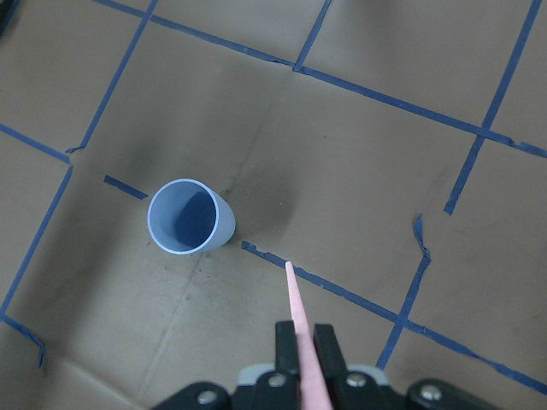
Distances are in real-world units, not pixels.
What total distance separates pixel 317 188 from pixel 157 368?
0.306 metres

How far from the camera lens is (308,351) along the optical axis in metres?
0.143

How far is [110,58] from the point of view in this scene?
58.6cm

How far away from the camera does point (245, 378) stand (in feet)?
0.380

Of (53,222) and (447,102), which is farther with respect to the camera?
(53,222)

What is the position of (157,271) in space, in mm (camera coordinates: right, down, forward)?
(-159, 91, 521)

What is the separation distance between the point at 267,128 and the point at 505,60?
11.81 inches

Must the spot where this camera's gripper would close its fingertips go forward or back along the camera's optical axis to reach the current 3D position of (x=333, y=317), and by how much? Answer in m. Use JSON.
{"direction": "forward", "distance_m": 0.308}

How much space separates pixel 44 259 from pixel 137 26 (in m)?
0.364

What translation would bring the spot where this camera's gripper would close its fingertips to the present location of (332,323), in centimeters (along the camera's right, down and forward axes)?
(5.4, 8.3, 30.8)

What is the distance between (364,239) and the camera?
0.474 m

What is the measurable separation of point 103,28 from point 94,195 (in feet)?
0.840

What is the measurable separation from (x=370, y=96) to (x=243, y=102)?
0.167 metres

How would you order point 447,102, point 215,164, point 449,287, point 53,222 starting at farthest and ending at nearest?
point 53,222
point 215,164
point 447,102
point 449,287

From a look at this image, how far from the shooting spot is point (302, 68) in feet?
1.709

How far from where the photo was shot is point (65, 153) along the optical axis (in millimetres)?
578

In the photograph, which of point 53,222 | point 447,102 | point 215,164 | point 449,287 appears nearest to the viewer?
point 449,287

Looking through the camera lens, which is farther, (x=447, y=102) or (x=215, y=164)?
(x=215, y=164)

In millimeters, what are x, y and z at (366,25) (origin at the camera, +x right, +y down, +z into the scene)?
(114, -230, 513)

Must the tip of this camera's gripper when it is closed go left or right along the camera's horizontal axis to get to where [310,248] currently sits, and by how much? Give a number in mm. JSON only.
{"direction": "right", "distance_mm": 29}

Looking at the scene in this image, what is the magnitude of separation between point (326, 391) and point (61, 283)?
53.4 cm

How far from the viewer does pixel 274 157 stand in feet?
1.677

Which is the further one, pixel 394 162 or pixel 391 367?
pixel 394 162

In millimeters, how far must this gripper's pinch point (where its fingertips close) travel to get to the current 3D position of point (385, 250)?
328

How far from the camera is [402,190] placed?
473 mm

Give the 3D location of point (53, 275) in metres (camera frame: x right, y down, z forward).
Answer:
(-0.315, 0.102, 0.552)

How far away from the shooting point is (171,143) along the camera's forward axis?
1.787 feet
